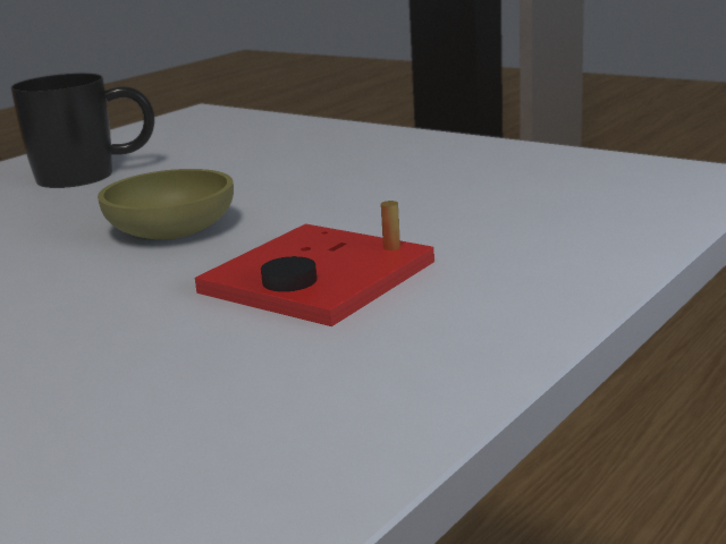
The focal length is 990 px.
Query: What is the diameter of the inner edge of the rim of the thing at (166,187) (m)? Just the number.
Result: 0.091
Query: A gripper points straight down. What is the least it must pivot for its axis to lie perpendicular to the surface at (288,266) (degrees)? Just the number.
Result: 0
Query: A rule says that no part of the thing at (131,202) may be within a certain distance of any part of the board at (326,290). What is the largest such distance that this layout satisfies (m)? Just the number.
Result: 0.058
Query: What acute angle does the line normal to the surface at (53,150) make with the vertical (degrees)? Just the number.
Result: 86
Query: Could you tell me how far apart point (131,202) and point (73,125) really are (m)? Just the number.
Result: 0.134
